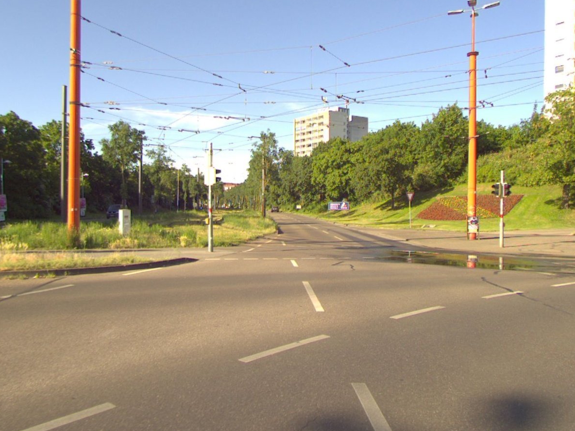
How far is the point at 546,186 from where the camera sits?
172ft

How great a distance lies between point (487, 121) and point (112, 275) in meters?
64.6

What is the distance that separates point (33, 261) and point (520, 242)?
21686 millimetres

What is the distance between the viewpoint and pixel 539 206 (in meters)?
48.3

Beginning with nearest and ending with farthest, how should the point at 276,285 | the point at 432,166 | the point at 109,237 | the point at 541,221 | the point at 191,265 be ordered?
the point at 276,285 < the point at 191,265 < the point at 109,237 < the point at 541,221 < the point at 432,166

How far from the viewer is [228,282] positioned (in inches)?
369

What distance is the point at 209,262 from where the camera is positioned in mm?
12675

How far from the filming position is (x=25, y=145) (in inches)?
1975

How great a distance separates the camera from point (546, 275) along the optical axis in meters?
12.2

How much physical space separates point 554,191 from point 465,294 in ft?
158

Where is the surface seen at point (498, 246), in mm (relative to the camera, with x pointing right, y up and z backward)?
(9339, -1328, -22365)

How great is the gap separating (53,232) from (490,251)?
60.2 ft

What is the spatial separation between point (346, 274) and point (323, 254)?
564 cm

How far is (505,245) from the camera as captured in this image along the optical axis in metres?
22.9

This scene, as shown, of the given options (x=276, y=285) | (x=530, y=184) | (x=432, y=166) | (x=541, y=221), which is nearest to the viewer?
(x=276, y=285)

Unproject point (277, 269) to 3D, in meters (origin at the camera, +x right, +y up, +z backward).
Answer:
(-0.26, -1.26, -11.72)

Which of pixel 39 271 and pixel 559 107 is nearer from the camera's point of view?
pixel 39 271

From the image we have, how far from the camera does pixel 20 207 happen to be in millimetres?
53404

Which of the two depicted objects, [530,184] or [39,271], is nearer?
[39,271]

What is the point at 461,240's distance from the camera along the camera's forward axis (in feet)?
89.2

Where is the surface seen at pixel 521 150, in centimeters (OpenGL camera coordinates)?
(2609, 704, -5659)

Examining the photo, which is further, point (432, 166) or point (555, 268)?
point (432, 166)

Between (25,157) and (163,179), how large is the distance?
15.9 metres
